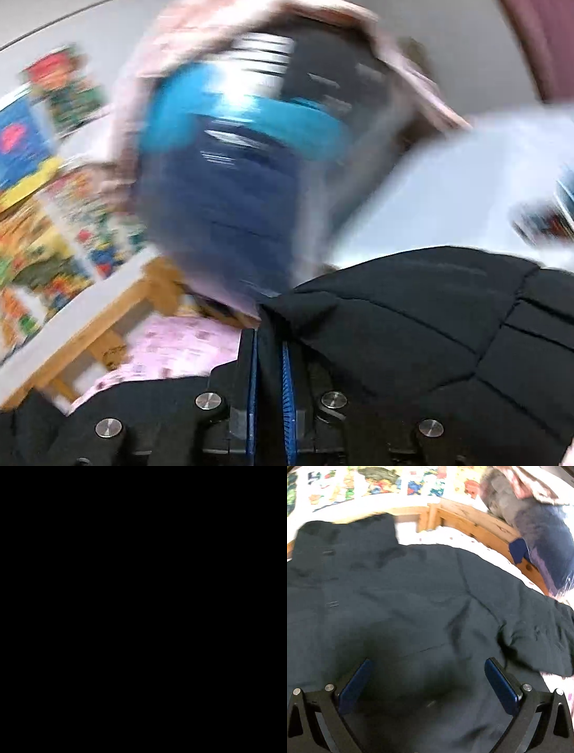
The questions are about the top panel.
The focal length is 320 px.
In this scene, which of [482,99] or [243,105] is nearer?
[243,105]

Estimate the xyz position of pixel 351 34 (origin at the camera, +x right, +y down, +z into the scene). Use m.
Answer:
(0.089, -0.261, 0.360)

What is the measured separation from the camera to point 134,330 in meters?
0.871

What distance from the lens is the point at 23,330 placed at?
0.709 m

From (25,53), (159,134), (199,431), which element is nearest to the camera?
(199,431)

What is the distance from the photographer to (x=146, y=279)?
918 millimetres

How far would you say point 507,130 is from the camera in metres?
0.422

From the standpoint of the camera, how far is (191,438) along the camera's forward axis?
0.059 meters

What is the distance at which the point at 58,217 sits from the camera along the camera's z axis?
817 mm

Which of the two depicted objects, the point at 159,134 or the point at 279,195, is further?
the point at 159,134

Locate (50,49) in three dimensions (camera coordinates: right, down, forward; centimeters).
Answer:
(-83.7, -69.6, 79.4)

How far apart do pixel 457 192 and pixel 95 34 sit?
1286 millimetres

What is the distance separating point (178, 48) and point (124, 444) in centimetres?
36.3

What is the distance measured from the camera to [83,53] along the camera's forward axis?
870 mm

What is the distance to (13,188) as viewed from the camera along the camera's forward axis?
0.729m

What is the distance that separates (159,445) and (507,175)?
1.346 feet

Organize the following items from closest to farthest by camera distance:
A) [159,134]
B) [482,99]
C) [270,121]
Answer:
[270,121] < [159,134] < [482,99]

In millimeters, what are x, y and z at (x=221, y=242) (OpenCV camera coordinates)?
(-60, 9, 293)

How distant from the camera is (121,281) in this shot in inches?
36.13

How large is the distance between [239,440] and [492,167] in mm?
422

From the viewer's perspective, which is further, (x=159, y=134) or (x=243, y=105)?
(x=159, y=134)

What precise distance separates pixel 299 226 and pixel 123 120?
0.239 m

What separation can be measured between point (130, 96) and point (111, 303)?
2.520 ft
